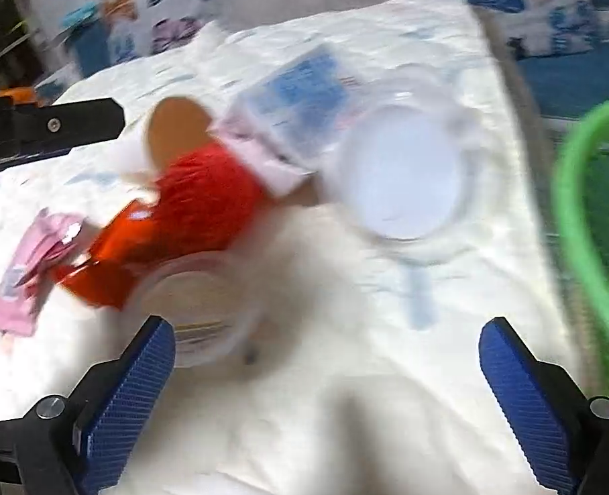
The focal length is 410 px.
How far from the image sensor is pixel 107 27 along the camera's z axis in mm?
1275

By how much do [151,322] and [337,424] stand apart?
0.10 m

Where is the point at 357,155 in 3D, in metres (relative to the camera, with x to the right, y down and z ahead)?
(0.028, -0.048, 0.214)

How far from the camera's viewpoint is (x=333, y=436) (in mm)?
160

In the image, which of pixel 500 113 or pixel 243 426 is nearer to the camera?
pixel 243 426

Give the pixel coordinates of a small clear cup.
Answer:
[203,304]

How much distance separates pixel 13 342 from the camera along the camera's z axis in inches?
9.91

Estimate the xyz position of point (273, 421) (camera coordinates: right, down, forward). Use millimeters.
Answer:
(-14, 77, 172)

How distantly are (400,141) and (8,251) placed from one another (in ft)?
1.28

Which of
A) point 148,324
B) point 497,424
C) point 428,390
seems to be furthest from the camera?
point 428,390

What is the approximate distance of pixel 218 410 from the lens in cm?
18.2

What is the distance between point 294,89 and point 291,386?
0.568 feet

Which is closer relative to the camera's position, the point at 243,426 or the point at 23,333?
the point at 243,426

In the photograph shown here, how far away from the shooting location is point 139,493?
15.8cm

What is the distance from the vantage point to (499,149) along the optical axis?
0.25 metres

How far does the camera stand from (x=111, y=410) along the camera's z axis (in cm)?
7.6

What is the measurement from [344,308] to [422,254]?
0.05m

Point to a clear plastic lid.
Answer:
[401,177]

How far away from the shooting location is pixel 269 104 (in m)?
0.23
